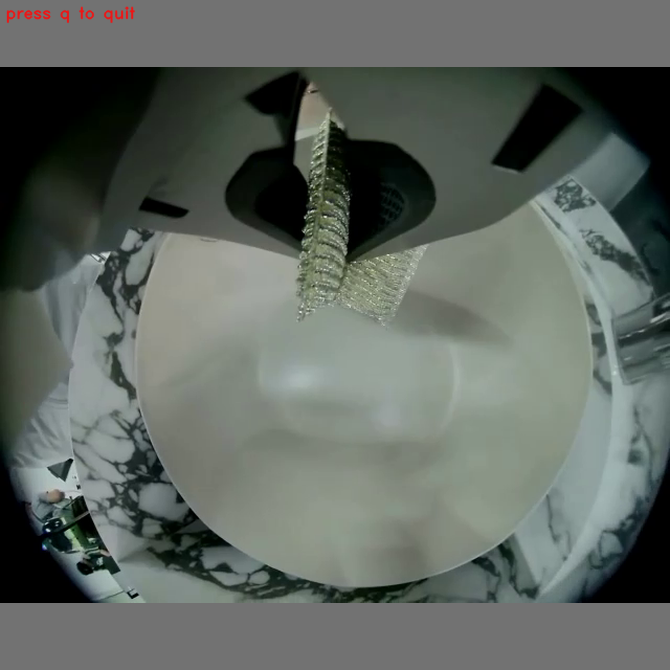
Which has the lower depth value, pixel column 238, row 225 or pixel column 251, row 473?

pixel column 238, row 225

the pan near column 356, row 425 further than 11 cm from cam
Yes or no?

Yes.

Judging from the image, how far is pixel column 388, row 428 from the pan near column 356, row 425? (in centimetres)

3.0

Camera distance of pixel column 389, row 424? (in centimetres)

13.2

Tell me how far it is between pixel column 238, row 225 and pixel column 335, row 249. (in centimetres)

5.0

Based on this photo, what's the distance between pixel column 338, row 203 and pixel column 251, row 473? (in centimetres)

22.0

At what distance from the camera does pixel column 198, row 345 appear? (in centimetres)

12.8

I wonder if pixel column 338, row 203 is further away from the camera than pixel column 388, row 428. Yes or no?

No.

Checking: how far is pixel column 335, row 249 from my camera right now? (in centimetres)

8.2

